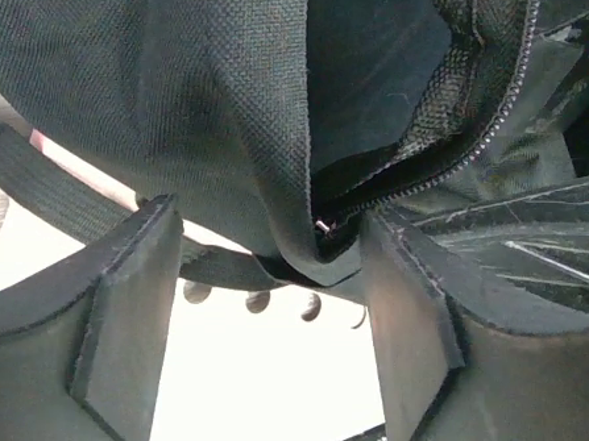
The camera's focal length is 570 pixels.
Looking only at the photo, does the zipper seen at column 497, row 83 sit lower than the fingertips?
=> No.
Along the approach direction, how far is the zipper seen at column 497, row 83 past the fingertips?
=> Around 0.9 cm to go.
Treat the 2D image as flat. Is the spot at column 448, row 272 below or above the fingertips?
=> The spot at column 448, row 272 appears below the fingertips in the 2D image.
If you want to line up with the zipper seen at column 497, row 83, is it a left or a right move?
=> Right.
